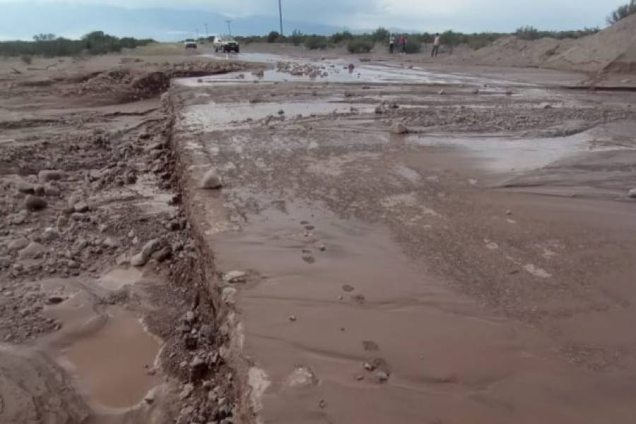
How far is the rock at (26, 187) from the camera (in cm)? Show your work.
Opposite edges: (17, 188), (35, 188)
True size ~ 19.4 cm
Size in the image = 35 - 17 = 18 px
Focal length ~ 470 px
Depth = focal length * true size / size in the image = 470 * 19.4 / 18 = 506.6 cm
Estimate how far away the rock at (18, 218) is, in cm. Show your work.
Opposite edges: (8, 223), (29, 213)
True size ~ 21.7 cm
Size in the image = sqrt((29 - 8)**2 + (223 - 213)**2) = 23 px
Depth = focal length * true size / size in the image = 470 * 21.7 / 23 = 443.4 cm
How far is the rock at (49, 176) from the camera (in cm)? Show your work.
Opposite edges: (37, 176), (64, 175)
True size ~ 31.9 cm
Size in the image = sqrt((64 - 37)**2 + (176 - 175)**2) = 27 px
Depth = focal length * true size / size in the image = 470 * 31.9 / 27 = 555.3 cm
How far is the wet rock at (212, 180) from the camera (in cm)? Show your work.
Opposite edges: (200, 184), (222, 184)
True size ~ 20.6 cm
Size in the image = 222 - 200 = 22 px
Depth = focal length * true size / size in the image = 470 * 20.6 / 22 = 440.1 cm
